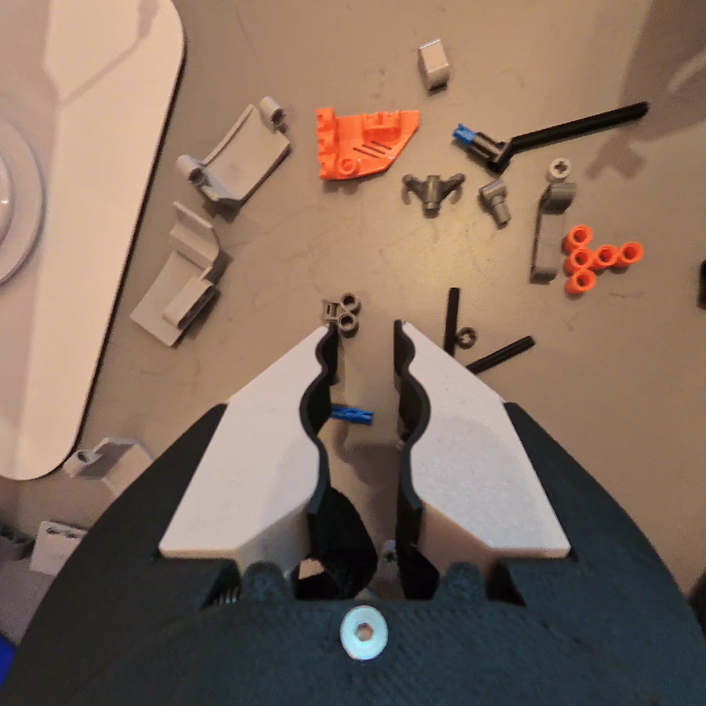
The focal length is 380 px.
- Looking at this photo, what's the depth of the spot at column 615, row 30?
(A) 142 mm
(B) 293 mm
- (A)
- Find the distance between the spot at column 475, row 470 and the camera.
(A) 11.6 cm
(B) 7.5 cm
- (B)
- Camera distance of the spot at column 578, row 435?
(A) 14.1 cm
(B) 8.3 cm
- (A)
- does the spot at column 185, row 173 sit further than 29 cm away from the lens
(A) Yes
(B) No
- (B)
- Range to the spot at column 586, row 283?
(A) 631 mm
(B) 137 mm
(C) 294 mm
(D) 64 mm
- (B)
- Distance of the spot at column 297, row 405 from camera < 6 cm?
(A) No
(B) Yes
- (A)
